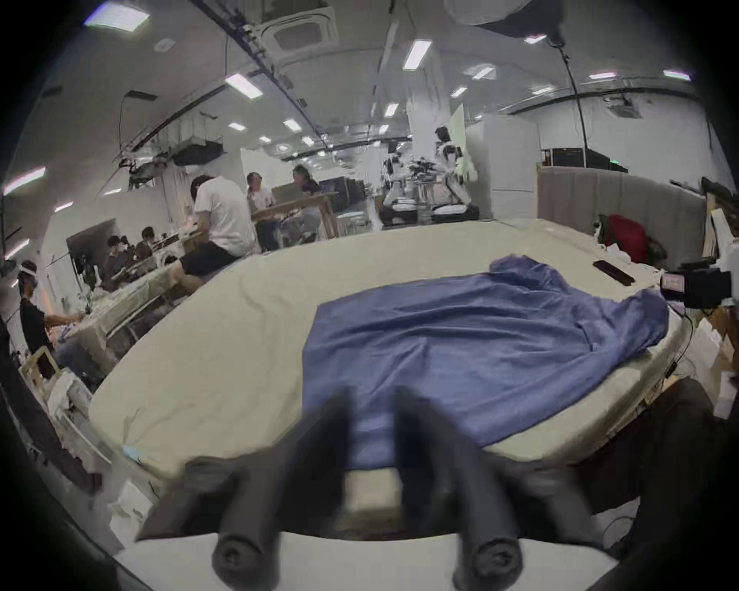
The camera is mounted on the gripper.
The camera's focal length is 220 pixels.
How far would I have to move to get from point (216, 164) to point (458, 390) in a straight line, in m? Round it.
About 8.3 meters.
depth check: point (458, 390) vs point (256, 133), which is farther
Point (256, 133).
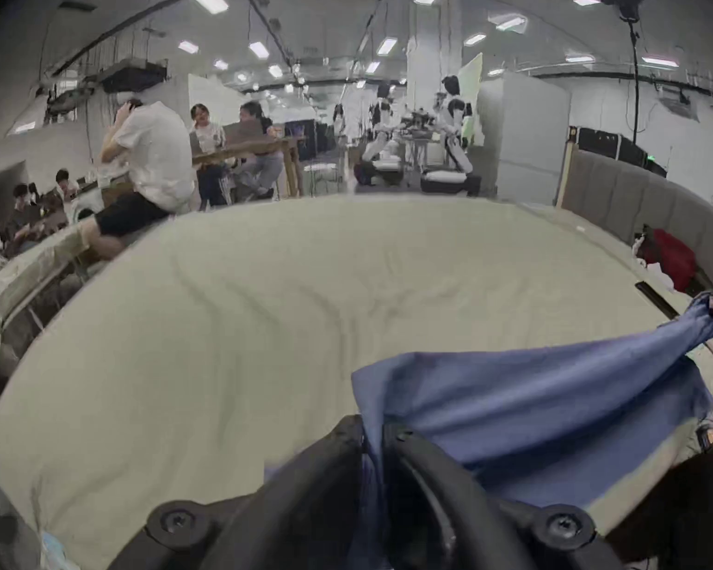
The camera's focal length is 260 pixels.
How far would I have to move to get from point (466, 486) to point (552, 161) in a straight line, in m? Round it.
About 3.9 meters.
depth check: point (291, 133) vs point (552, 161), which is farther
Point (552, 161).
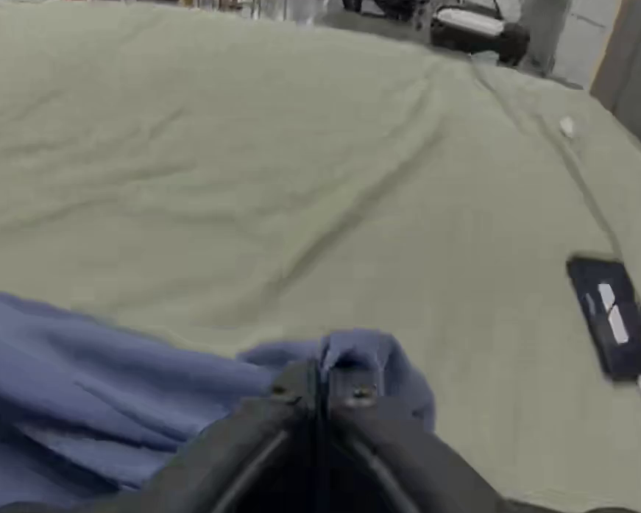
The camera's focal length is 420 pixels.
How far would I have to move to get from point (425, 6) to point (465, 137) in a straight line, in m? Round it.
About 3.4 meters.
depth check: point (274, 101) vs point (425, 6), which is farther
Point (425, 6).
